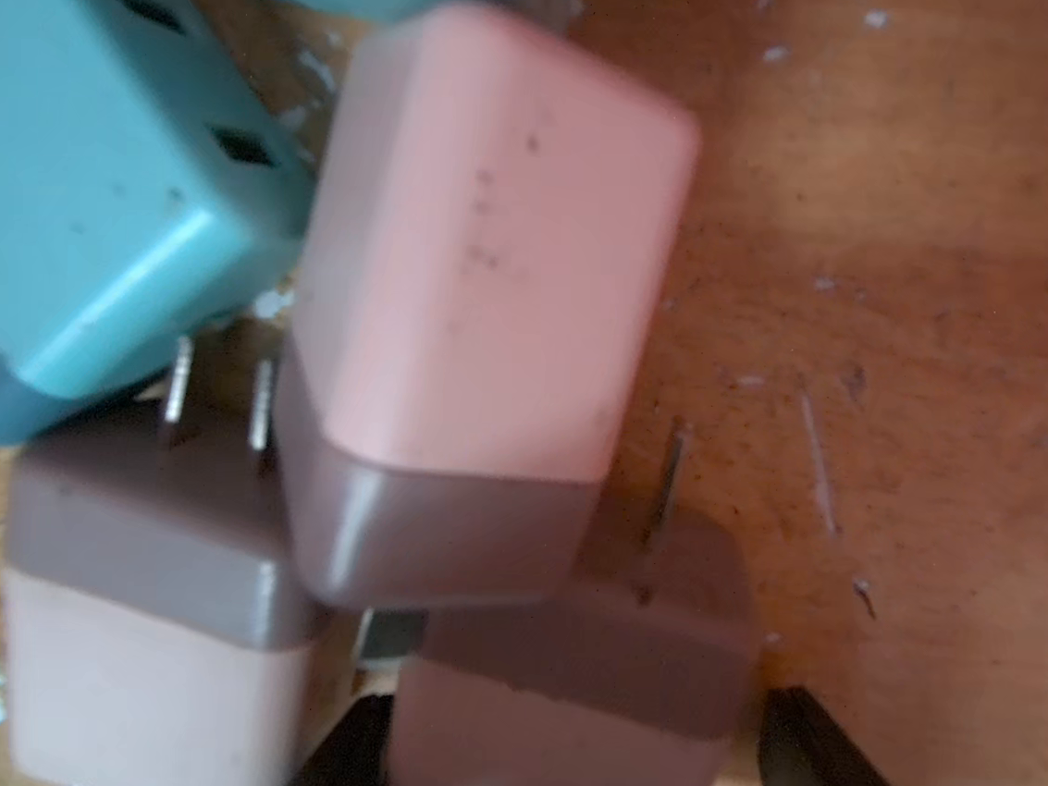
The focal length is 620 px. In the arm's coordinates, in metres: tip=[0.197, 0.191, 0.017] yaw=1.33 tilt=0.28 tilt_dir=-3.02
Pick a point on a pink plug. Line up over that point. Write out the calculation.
Pink plug: at (558, 755)
Where the gripper would land: (585, 727)
Gap right in the image ≈ -0.001 m
Gap up in the image ≈ 0.013 m (measured parallel to the ground, though from here the point appears below the landing spot)
Image right, in the arm's axes = (cos(yaw), sin(yaw)) = (cos(1.33), sin(1.33)) = (0.238, 0.971)
Image up, in the arm's axes = (-sin(yaw), cos(yaw)) = (-0.971, 0.238)
Move = gap right × image right + gap up × image up = -0.001 × (0.238, 0.971) + 0.013 × (-0.971, 0.238) = (-0.013, 0.002) m
New position = tip + move = (0.197, 0.191) + (-0.013, 0.002) = (0.184, 0.193) m
Distance to move = √((-0.013)² + 0.002²) = 0.013 m
Lined up before the move (within 0.02 m)? 0.013 < 0.02, so yes
